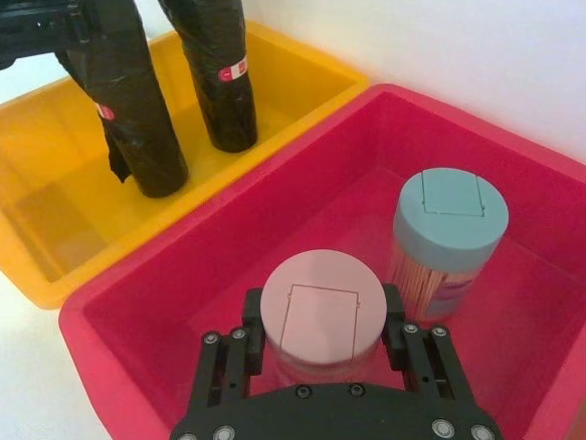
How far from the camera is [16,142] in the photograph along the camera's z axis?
28.4 centimetres

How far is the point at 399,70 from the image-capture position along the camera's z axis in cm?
27.9

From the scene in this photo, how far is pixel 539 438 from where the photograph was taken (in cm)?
13.5

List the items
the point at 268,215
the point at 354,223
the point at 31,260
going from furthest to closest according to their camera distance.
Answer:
the point at 354,223, the point at 268,215, the point at 31,260

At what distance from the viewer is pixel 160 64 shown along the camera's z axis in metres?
0.32

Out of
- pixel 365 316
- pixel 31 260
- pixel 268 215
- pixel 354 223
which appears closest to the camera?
pixel 365 316

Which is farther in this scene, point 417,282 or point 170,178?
point 170,178

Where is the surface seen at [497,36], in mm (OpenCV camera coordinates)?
(121, -109, 226)

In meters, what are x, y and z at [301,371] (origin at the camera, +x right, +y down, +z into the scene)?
(0.003, 0.055, 0.143)

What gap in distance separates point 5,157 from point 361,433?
306 mm

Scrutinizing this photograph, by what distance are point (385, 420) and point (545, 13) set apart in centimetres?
22.2

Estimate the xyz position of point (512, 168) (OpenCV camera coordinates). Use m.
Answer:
(0.129, -0.030, 0.226)

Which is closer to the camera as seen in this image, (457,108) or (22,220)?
(457,108)

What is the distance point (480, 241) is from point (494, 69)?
0.13 metres

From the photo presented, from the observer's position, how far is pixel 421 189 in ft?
0.60

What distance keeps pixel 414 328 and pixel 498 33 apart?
0.614ft

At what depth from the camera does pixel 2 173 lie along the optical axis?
28.4 cm

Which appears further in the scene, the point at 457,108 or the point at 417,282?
the point at 457,108

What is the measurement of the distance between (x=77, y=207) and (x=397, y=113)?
0.796 ft

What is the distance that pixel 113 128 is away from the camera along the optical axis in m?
0.24

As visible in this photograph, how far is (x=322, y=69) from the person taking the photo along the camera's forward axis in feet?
0.96

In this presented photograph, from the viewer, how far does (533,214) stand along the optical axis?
23.3 centimetres

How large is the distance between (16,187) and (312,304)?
0.26 m
